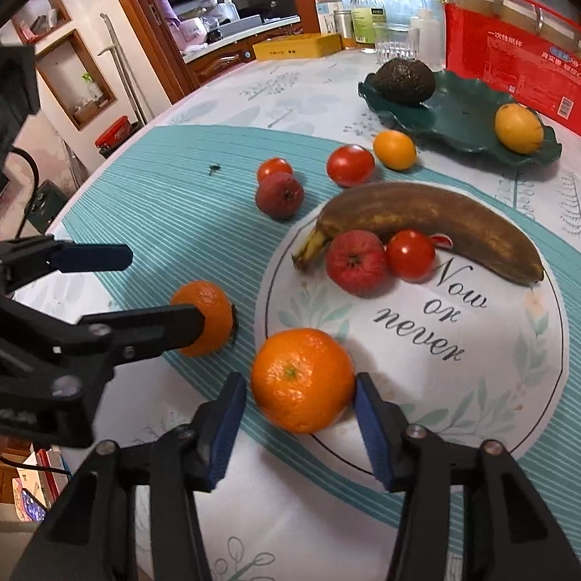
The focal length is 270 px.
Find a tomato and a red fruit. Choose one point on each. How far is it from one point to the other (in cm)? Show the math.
Tomato: at (409, 255), depth ≈ 13.1 cm
Red fruit: at (355, 264), depth ≈ 12.9 cm
Offset across the image ≈ 3.0 cm
Depth offset = 13.1 - 12.9 = 0.2 cm
Straight-line distance = √(offset across the image² + depth offset²) = √(3.0² + 0.2²) = 3.0 cm
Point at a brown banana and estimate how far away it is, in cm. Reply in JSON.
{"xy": [427, 219], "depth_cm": 13.1}
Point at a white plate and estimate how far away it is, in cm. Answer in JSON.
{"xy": [498, 380], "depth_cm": 11.4}
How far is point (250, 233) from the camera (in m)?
0.185
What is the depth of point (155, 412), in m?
0.143
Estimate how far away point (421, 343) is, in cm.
13.2
